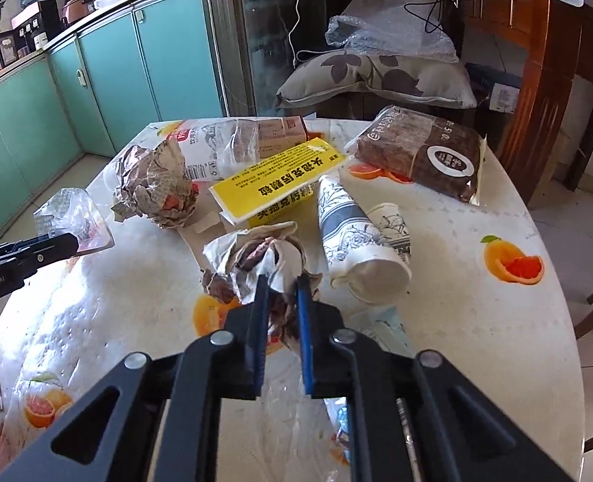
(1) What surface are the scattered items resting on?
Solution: A white table printed with fruit
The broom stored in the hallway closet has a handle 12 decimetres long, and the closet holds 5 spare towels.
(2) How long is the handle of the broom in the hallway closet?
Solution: The broom's handle is 12 decimetres long.
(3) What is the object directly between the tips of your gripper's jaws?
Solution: It is a crumpled ball of paper.
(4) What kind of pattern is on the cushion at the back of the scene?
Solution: Floral
(5) I want to know how far the spot at (309, 8) is from the camera. Report lengths in metres.
Solution: 0.635 m
(6) Using depth, how far is the larger newspaper ball located at (156, 186) from the brown packaged loaf located at (422, 151), in metres?
Solution: 0.244 m
